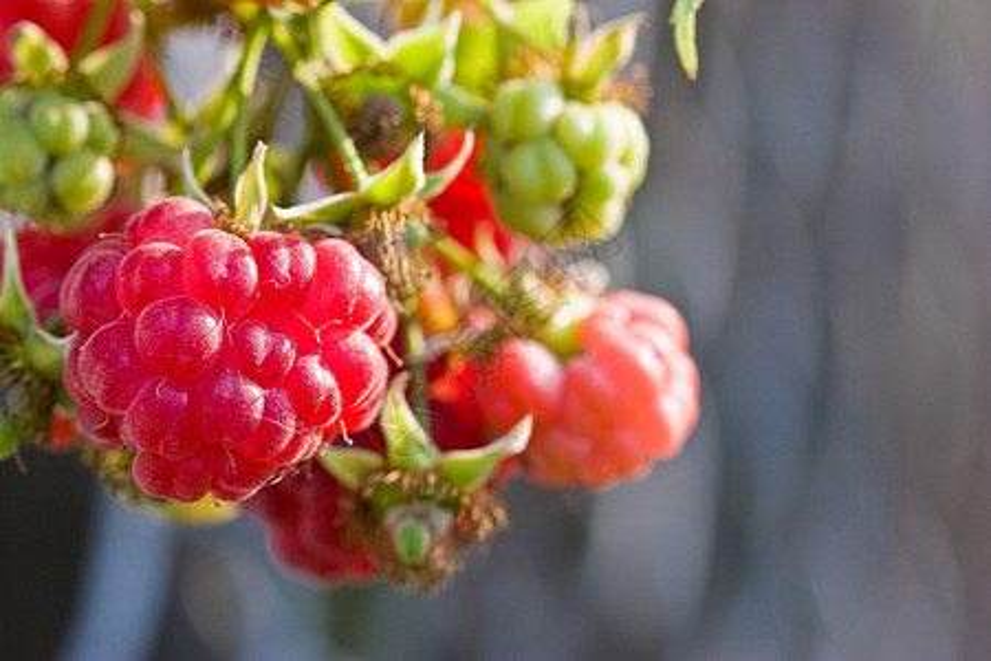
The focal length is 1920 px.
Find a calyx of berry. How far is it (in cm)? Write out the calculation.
Location: (421, 450)
Edges: (324, 450), (525, 448)
Size in pixels = sqrt((525 - 324)^2 + (450 - 448)^2) = 201 px
Physical size: about 1.3 cm
Distance from the camera = focal length * physical size / size in pixels = 1920 * 1.3 / 201 = 12.4 cm
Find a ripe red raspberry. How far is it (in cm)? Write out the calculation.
Location: (221, 349)
Edges: (75, 344), (379, 353)
Size in pixels = sqrt((379 - 75)^2 + (353 - 344)^2) = 304 px
Physical size: about 1.7 cm
Distance from the camera = focal length * physical size / size in pixels = 1920 * 1.7 / 304 = 10.7 cm
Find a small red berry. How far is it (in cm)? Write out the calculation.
Location: (600, 395)
Edges: (498, 430), (688, 355)
Size in pixels = sqrt((688 - 498)^2 + (430 - 355)^2) = 204 px
Physical size: about 1.4 cm
Distance from the camera = focal length * physical size / size in pixels = 1920 * 1.4 / 204 = 13.2 cm
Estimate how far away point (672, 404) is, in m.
0.138
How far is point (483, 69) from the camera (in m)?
0.140
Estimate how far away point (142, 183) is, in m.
0.135
